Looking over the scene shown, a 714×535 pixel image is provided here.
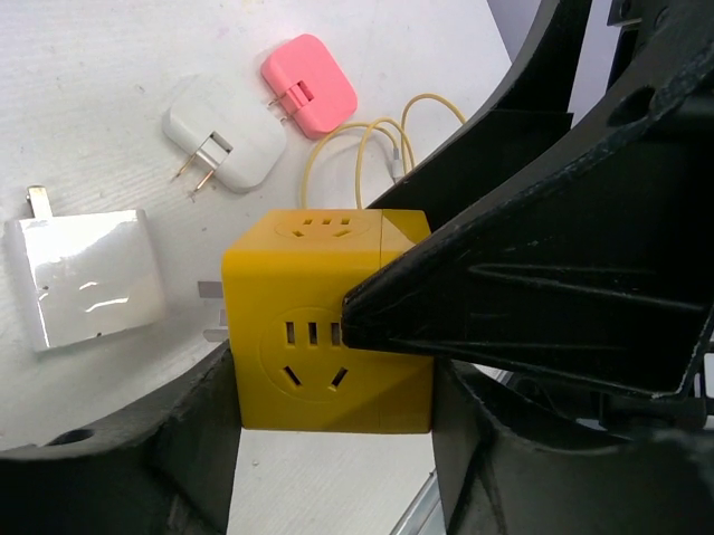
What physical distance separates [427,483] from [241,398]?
0.264 metres

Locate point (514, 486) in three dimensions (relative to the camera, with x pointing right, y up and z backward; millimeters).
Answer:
(25, -35, -68)

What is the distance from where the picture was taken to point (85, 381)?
0.682 feet

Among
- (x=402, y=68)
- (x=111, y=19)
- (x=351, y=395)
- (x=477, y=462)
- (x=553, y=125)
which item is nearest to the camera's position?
(x=477, y=462)

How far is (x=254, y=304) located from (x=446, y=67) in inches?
16.29

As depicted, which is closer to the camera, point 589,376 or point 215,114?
point 589,376

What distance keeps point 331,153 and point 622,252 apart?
10.26 inches

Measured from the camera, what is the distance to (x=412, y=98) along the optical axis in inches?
15.74

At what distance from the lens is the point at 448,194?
0.540 ft

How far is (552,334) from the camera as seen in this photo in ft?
0.343

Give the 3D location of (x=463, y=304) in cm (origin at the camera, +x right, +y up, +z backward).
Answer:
(2.5, -0.9, -10.4)

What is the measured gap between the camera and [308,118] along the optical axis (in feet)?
0.995

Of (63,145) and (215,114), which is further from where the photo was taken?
(215,114)

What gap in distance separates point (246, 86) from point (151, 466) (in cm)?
26.9

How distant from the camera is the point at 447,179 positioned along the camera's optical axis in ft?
0.533

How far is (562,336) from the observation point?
10.5cm

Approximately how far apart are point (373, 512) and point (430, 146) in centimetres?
31.0

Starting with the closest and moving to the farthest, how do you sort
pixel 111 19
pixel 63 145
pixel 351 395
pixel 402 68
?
pixel 351 395, pixel 63 145, pixel 111 19, pixel 402 68

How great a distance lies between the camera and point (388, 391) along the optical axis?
0.123 meters

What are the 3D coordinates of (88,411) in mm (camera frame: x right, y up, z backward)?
(-128, -69, -207)

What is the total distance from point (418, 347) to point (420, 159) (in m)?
0.315

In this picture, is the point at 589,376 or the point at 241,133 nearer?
the point at 589,376

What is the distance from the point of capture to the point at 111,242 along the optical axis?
199 mm
